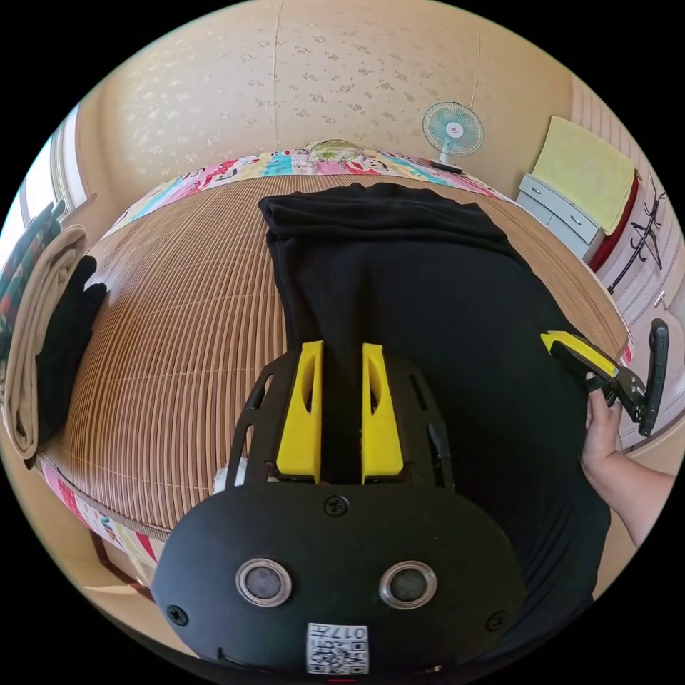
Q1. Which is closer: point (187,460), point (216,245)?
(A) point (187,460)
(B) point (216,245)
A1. (A)

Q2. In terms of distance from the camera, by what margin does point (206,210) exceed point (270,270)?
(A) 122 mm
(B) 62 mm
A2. (A)

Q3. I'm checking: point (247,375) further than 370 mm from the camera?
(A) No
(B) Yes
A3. (A)

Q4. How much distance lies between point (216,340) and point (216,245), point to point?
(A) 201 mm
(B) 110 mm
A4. (A)

